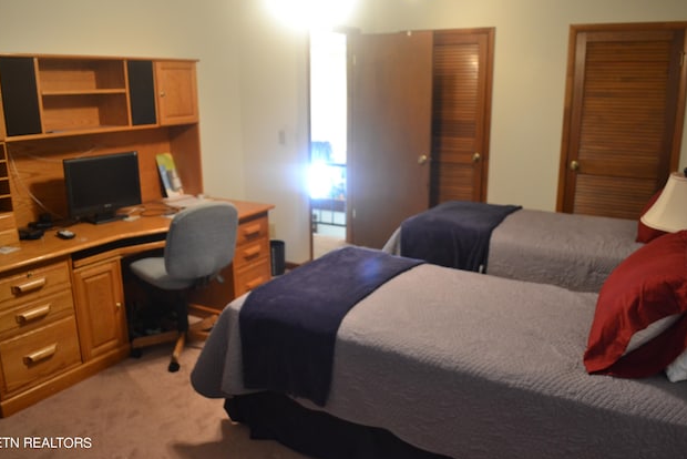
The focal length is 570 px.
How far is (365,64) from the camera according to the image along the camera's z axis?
4.90 meters

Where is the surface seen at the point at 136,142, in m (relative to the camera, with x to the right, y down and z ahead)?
(-1.38, -0.58, 3.84)

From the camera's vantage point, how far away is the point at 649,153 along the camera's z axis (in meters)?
4.13

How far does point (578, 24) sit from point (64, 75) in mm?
3464

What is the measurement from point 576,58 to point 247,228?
2.70m

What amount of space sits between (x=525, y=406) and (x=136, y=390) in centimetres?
205

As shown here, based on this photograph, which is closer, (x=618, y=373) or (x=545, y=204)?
(x=618, y=373)

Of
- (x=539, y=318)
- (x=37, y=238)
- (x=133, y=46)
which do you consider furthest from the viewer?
(x=133, y=46)

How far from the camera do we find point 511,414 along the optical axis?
1829 millimetres

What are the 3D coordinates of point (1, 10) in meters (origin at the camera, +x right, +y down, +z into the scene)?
(-1.77, -1.13, 2.98)

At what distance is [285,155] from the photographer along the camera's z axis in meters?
4.67

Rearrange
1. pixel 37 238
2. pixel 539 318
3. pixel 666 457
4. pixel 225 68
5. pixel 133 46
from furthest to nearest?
pixel 225 68
pixel 133 46
pixel 37 238
pixel 539 318
pixel 666 457

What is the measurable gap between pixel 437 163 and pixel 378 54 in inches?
41.1

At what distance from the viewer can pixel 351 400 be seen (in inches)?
83.7

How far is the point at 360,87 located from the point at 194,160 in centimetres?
170

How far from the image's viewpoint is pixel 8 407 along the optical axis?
2731 millimetres

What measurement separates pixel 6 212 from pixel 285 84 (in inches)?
90.9

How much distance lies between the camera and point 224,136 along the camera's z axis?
4.59 metres

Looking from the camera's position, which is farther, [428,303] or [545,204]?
[545,204]

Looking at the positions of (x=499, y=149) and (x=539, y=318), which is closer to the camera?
(x=539, y=318)

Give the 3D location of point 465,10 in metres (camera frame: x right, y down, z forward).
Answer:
(0.97, -1.73, 4.52)

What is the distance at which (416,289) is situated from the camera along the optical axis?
250 cm

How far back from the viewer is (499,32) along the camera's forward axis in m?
4.43
